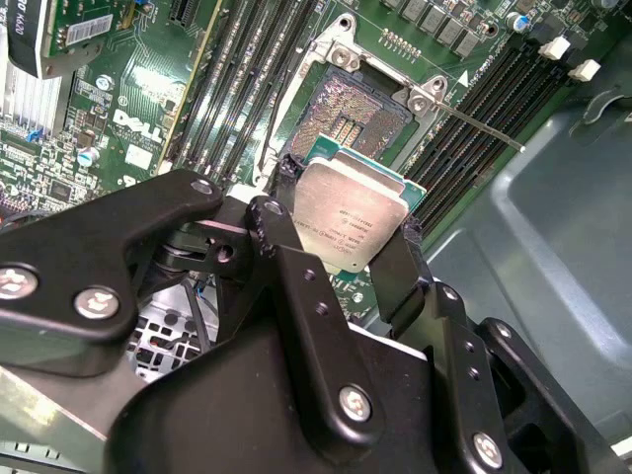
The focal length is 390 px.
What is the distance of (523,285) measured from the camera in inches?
7.14

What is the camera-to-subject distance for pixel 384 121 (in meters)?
0.206

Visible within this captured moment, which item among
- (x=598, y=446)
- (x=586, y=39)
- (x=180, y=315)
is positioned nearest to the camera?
(x=598, y=446)

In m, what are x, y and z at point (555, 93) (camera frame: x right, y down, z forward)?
(0.123, -0.072, 0.197)

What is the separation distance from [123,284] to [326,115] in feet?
0.524

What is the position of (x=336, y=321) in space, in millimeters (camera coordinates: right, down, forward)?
(4, 17, 78)

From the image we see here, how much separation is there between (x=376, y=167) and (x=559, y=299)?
0.324 ft

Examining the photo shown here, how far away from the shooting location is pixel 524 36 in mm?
179

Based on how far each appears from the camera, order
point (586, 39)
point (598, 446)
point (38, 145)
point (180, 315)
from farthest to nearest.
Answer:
point (180, 315), point (38, 145), point (586, 39), point (598, 446)

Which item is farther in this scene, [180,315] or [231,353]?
[180,315]

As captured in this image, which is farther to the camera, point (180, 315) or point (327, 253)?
point (180, 315)

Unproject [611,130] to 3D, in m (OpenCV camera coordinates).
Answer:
(0.136, -0.048, 0.177)

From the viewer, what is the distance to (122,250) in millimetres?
73

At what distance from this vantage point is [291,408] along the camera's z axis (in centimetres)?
6.4

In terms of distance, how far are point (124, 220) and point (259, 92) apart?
0.455ft

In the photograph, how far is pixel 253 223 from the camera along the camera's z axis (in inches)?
4.13

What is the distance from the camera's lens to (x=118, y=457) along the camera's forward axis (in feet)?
0.160

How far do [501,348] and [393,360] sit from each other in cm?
4.0

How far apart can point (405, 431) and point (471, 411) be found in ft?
0.047

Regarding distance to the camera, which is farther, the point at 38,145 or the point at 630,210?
the point at 38,145

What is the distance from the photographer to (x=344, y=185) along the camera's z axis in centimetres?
13.8

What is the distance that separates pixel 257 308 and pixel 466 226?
0.180m

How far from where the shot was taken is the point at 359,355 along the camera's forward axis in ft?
0.238
